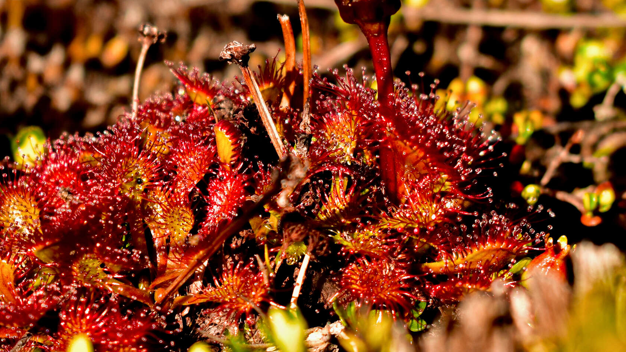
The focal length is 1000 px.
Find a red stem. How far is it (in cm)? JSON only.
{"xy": [383, 101], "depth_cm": 7.8}
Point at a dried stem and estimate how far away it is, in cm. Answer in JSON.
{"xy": [221, 237], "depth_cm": 7.1}
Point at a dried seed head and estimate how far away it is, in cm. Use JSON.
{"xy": [369, 2], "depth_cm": 7.4}
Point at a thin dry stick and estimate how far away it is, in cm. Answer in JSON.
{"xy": [243, 63], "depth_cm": 7.6}
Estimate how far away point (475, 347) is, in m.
0.061
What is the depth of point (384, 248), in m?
0.078
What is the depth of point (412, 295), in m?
0.077
